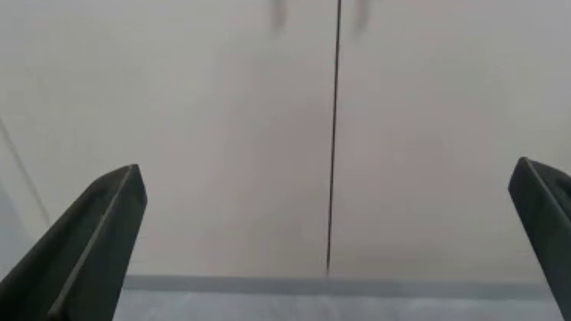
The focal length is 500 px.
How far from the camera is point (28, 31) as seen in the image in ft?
1.658

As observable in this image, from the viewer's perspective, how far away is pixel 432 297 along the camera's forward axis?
2.774ft

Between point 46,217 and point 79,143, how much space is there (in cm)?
15.7

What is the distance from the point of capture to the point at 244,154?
23.28 inches

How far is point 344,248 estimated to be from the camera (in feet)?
2.266

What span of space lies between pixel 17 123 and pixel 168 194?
18.8cm

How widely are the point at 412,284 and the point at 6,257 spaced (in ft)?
2.005

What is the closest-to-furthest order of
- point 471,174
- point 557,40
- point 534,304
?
point 557,40
point 471,174
point 534,304

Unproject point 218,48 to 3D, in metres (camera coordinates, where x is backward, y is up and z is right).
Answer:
(-0.505, 0.109, -0.066)

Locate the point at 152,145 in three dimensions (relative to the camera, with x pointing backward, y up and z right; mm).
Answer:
(-589, 17, -155)

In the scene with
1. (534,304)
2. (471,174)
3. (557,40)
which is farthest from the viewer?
(534,304)

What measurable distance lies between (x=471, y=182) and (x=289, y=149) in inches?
8.80

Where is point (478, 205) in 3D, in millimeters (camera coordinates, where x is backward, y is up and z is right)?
(-624, -56, 241)

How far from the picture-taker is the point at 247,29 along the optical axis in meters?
0.489

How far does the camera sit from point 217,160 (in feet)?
1.965

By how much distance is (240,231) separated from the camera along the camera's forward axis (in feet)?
2.228

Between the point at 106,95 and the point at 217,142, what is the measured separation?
12.8cm

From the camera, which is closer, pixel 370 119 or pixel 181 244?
pixel 370 119

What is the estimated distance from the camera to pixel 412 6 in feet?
1.528

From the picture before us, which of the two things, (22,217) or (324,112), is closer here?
(324,112)

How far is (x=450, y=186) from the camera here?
60.7 centimetres

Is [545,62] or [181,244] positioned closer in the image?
[545,62]

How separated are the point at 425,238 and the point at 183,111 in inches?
14.13
